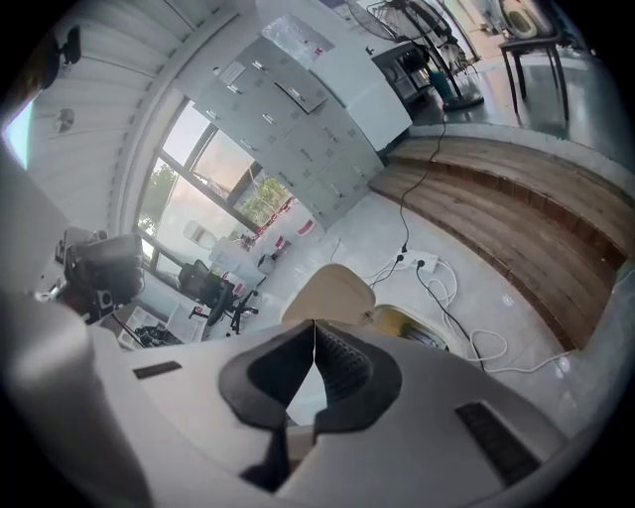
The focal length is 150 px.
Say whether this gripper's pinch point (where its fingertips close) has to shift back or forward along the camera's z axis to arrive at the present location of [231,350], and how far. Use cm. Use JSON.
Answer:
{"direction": "back", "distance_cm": 4.8}

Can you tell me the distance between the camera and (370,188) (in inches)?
56.53

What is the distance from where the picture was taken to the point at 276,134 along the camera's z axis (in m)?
1.099

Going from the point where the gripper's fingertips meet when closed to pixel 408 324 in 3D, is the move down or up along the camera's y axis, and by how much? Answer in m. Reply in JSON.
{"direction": "down", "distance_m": 0.245}

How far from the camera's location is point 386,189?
3.753 ft

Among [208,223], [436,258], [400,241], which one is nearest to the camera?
[436,258]

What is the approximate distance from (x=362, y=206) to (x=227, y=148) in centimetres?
193.9

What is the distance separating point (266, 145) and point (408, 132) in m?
1.388

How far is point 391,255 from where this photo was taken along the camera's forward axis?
886mm

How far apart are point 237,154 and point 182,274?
6.111ft

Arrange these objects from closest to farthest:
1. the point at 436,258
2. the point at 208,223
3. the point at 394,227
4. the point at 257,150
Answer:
the point at 436,258 → the point at 394,227 → the point at 257,150 → the point at 208,223

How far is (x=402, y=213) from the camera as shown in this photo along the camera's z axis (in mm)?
1004

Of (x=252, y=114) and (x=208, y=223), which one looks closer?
(x=252, y=114)

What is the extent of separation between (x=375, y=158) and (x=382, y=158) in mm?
91

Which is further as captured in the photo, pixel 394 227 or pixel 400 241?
pixel 394 227

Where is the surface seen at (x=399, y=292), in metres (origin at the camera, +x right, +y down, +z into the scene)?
(0.441, 0.232, 0.720)

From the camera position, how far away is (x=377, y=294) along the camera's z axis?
810mm

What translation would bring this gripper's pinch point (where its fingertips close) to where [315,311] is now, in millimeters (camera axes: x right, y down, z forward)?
(5, 71, 179)

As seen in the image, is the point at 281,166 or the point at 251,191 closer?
the point at 281,166

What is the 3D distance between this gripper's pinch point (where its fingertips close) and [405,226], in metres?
1.037

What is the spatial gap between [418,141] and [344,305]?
151.9 cm

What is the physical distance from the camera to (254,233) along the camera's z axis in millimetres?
2264

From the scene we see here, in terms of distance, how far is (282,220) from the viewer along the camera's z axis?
174.2 cm

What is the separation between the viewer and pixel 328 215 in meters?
1.588

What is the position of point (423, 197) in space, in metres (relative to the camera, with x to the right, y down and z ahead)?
(0.682, -0.323, 0.812)

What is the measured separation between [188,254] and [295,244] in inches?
88.91

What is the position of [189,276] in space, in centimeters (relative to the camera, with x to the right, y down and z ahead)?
(-181.3, 39.7, 174.5)
